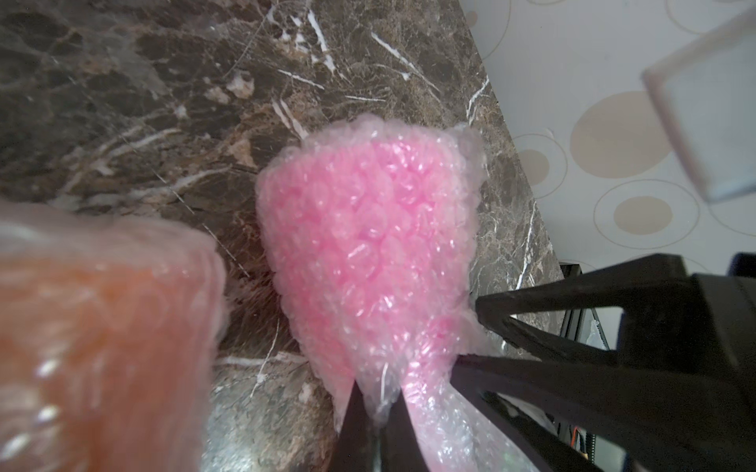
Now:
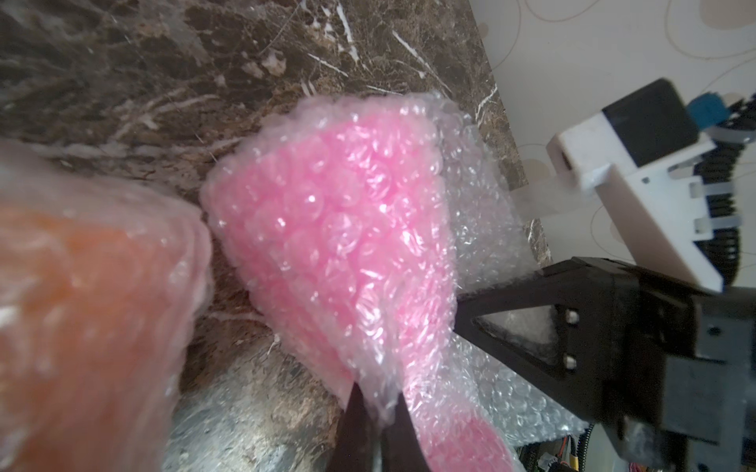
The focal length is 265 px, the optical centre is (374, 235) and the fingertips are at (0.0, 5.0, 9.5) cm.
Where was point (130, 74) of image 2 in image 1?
[77, 118]
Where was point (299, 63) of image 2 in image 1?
[269, 81]
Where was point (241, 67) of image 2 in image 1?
[204, 94]
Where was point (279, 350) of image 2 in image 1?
[263, 391]
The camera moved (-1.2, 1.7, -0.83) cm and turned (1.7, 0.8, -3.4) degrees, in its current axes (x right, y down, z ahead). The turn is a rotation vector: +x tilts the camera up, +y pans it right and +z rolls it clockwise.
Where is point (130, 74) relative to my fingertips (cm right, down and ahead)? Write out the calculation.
Same point in image 1: (77, 118)
Lens distortion: small
Corrected for the turn = (77, 118) rotated by (-1.7, -0.8, 3.4) degrees = (80, 108)
Parallax in x = 80 - 130 = -50 px
Pixels from centre = 80 - 374 = -294 px
Depth = (focal length * move right - pixels from centre * move ahead) / parallax = (265 * (-1.2) - (-294) * (-0.83)) / (-50) = (-318 - 244.02) / (-50) = -562.02 / (-50) = 11.2 cm
Right of the camera: about -10.4 cm
Down from the camera: about -6.4 cm
Offset = (right, down, depth) - fingertips = (-10.4, -6.4, 11.2) - (0.0, 5.0, 9.5) = (-10.4, -11.4, 1.7) cm
Between the fingers? no
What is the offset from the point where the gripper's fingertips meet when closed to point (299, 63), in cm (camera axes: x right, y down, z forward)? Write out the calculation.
Same point in image 1: (269, 81)
Lens distortion: small
Corrected for the turn = (269, 81) rotated by (-1.7, -0.8, 3.4) degrees = (276, 85)
Parallax in x = 276 - 299 = -23 px
Pixels from centre = 276 - 374 = -98 px
Depth = (focal length * move right - pixels from centre * move ahead) / parallax = (265 * (-1.2) - (-98) * (-0.83)) / (-23) = (-318 - 81.34) / (-23) = -399.34 / (-23) = 17.4 cm
Right of the camera: about -4.9 cm
Down from the camera: about -10.7 cm
Offset = (right, down, depth) - fingertips = (-4.9, -10.7, 17.4) - (0.0, 5.0, 9.5) = (-4.9, -15.7, 7.9) cm
Between the fingers? no
